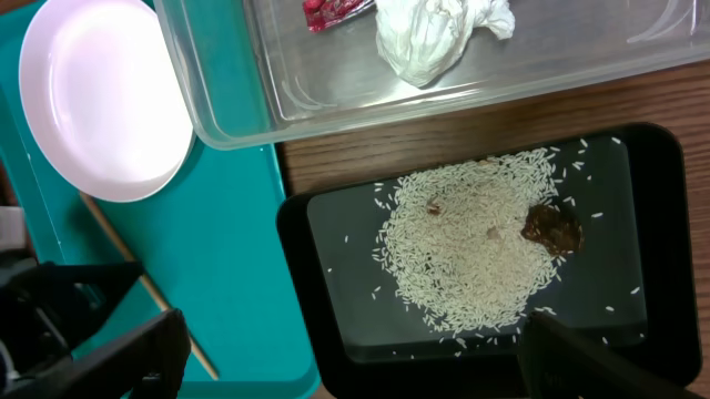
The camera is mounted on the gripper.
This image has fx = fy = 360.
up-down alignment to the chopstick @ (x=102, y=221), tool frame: down: 10.6 centimeters
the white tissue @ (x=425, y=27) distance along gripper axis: 16.7 centimeters
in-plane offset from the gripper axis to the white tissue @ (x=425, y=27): right: 4.3 centimeters, up: 7.5 centimeters
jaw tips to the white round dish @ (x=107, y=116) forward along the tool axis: 27.0 centimeters
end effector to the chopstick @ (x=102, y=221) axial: 25.5 centimeters
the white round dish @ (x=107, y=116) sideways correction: left: 23.7 centimeters
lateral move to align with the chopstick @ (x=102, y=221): left: 26.2 centimeters
